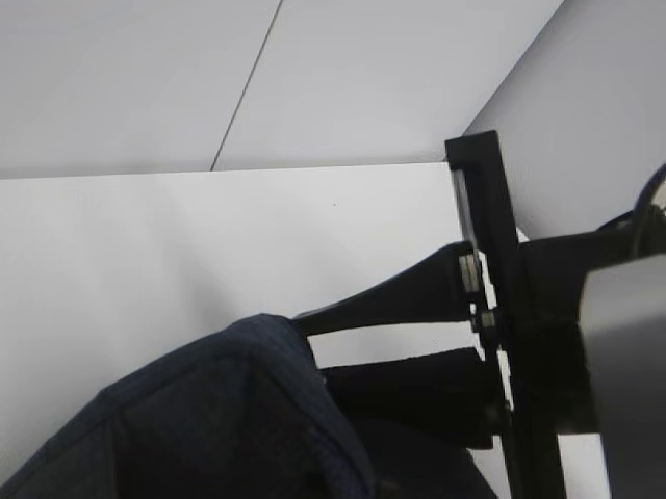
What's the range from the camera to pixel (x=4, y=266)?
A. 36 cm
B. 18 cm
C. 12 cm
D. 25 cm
A. 36 cm
